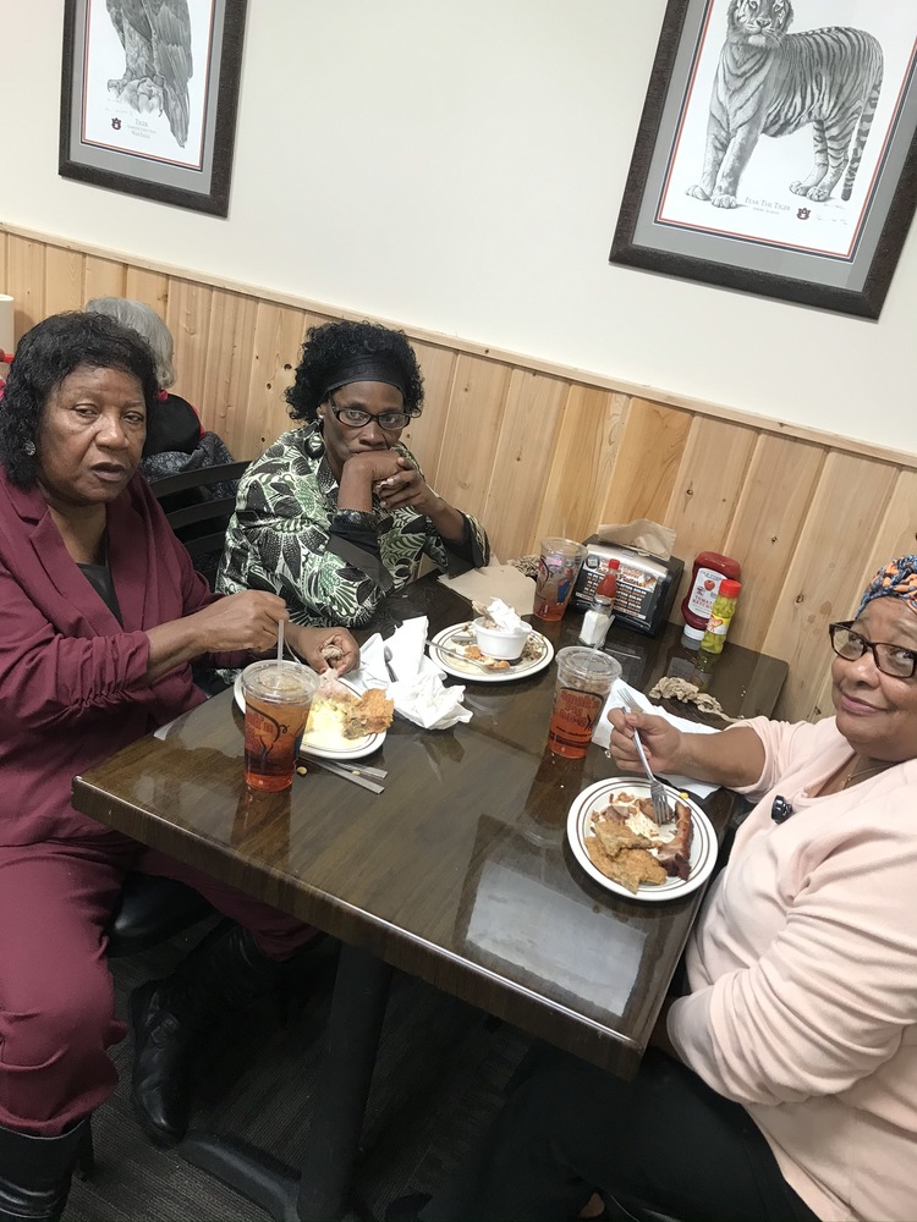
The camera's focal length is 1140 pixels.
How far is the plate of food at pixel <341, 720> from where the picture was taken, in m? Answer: 1.6
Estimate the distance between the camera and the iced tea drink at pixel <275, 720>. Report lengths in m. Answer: 1.4
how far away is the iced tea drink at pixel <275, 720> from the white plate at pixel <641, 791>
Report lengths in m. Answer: 0.5
